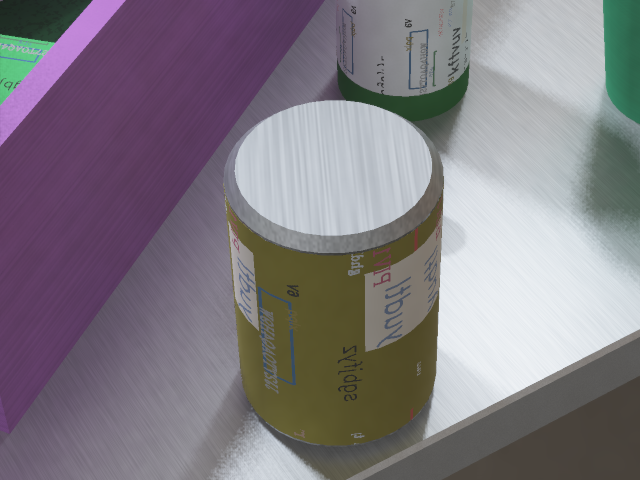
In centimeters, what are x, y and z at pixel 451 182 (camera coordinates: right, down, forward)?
(5.6, -2.4, 70.6)

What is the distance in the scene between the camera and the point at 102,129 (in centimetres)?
61.6

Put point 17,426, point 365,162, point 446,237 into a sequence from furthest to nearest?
1. point 446,237
2. point 17,426
3. point 365,162

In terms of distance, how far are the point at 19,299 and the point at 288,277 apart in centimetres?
10.9

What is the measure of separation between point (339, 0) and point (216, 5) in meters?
0.06

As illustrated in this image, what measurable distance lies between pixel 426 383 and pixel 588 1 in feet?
0.86

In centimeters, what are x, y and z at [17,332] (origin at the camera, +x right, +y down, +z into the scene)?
(-10.9, 3.3, 60.0)

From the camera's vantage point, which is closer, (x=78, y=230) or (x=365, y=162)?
(x=365, y=162)

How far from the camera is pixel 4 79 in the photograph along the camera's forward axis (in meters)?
0.64

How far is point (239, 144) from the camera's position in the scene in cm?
56.5

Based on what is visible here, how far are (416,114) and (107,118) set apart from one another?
0.17 meters

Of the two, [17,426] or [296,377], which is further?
[17,426]

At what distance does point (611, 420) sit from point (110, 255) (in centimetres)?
93.7

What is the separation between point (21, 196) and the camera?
1.881ft

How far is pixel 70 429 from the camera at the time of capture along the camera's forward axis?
61.8cm

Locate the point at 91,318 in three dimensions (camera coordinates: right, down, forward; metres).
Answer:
(-0.090, 0.031, 0.654)

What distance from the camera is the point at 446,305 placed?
657mm

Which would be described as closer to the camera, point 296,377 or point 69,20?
point 296,377

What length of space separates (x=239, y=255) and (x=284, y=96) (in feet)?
0.66

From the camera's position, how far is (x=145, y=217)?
675mm

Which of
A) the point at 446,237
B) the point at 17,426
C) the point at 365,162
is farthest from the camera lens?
the point at 446,237

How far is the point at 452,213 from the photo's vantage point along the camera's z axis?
69.3 cm

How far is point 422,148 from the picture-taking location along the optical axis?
0.56 meters
